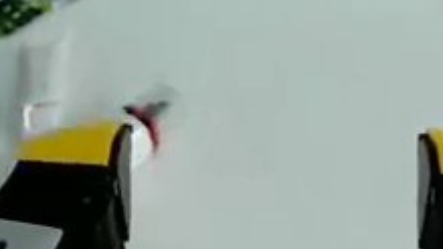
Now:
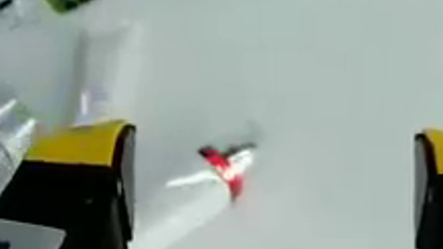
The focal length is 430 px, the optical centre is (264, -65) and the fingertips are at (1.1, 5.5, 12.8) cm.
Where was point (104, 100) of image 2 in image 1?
[48, 96]
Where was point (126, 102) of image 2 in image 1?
[64, 93]
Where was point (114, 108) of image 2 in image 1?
[58, 101]
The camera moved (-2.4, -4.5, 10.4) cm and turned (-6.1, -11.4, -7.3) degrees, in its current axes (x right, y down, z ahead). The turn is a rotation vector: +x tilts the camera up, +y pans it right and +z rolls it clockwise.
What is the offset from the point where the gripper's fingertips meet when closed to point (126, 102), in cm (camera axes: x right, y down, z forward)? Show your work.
In image 1: (64, 93)
Lens distortion: large, but it has little effect on this depth
With the camera's turn undone = (64, 93) rotated by (6.1, 11.4, 7.3) degrees = (151, 15)
Shift in y = 15 − 102 = -87 px
Pixels from centre = 15 − (-65) = 80 px
Depth = (focal length × move down − pixels from centre × move ahead) / shift = (430 × (-4.5) − 80 × 10.4) / (-87) = (-1935 − 832) / (-87) = -2767 / (-87) = 31.8 cm
Right of the camera ≈ -11.2 cm
Down from the camera ≈ 13.5 cm
From the fingertips = (right, down, depth) − fingertips = (-11.2, 13.5, 31.8) − (1.1, 5.5, 12.8) = (-12.3, 8.0, 19.0) cm
Would closing now pinch that exact spot? no
